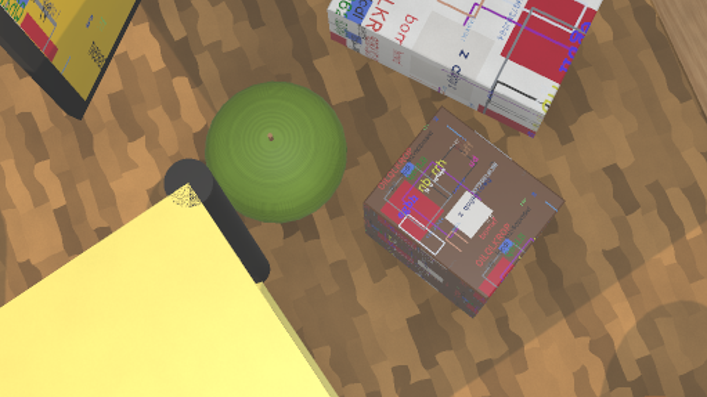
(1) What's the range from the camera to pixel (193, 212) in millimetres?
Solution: approx. 570 mm
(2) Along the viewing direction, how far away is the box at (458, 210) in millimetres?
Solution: approx. 751 mm
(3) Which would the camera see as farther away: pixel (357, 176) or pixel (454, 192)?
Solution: pixel (357, 176)
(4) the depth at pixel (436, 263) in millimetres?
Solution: approx. 757 mm
